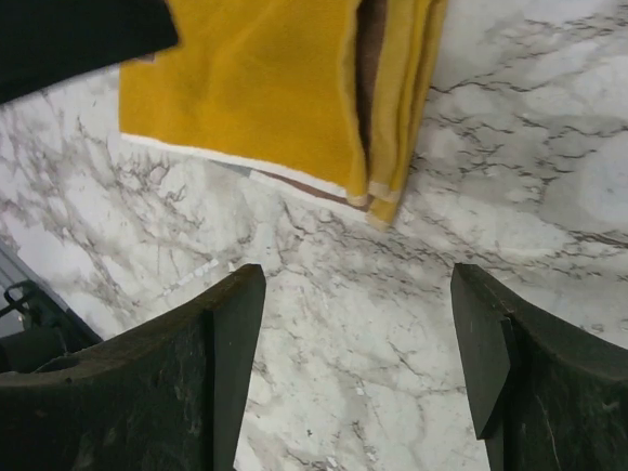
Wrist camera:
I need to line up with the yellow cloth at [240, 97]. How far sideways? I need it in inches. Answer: Left by 3.1 in.
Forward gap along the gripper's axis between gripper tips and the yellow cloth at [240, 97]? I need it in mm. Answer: About 164 mm.
